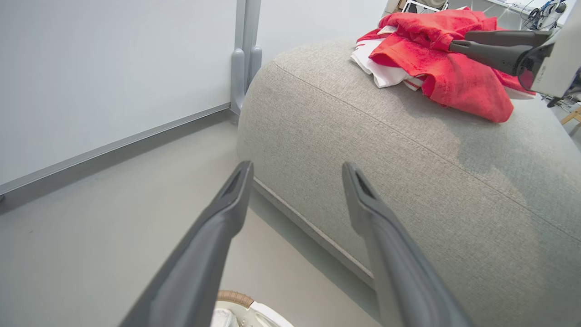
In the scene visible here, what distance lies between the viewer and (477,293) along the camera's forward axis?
25.2 cm

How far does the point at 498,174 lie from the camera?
0.234 metres

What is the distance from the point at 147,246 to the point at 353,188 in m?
0.455

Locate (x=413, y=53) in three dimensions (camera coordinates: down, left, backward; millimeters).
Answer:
(-138, -155, -270)

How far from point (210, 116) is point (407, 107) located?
606 mm

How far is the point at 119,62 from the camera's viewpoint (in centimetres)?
38.8

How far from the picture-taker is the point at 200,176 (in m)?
0.548

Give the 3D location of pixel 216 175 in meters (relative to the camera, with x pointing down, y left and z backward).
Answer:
(0.029, 0.184, -0.560)

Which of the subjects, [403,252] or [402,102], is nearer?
[403,252]

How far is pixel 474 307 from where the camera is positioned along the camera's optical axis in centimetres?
25.9

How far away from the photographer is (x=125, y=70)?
1.331 ft

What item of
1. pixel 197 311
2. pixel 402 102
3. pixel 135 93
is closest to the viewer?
pixel 197 311

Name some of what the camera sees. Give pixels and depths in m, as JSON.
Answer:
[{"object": "grey post", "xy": [245, 54], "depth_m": 0.616}, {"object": "seat", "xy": [409, 149], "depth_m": 0.257}, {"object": "clothing", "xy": [446, 68], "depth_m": 0.244}]

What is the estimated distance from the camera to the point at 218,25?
19.75 inches

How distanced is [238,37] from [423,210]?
22.48 inches

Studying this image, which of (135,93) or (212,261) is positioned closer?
(212,261)

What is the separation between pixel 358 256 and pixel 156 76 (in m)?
0.522

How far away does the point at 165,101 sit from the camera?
51.0 cm
